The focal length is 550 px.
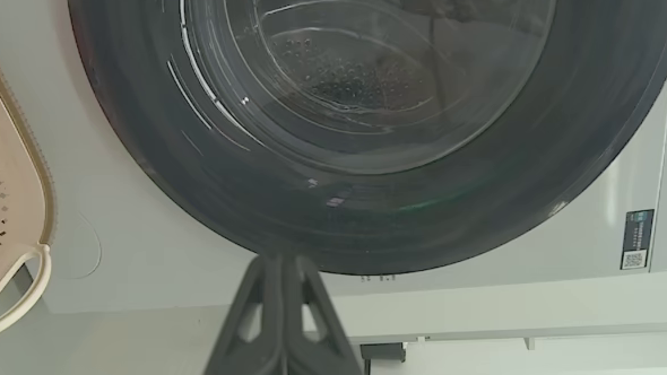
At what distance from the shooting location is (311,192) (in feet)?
1.729

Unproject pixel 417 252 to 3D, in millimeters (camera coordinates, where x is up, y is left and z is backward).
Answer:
(-58, -75, -497)

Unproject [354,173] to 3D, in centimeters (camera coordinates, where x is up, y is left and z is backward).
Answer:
(1.3, -2.0, -53.1)

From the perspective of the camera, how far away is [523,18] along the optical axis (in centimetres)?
48.9

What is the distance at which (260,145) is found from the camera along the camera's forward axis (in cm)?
51.8

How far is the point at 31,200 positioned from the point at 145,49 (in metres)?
0.180

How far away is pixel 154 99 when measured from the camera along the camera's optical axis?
19.26 inches

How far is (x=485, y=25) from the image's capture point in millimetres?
502

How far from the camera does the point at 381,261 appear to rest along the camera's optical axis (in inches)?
19.86

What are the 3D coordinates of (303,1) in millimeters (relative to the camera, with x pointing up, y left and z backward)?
(172, 27, -518)

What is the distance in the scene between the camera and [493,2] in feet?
1.620

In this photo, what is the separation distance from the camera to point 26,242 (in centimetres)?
48.7

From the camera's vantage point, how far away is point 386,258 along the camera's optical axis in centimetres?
50.4
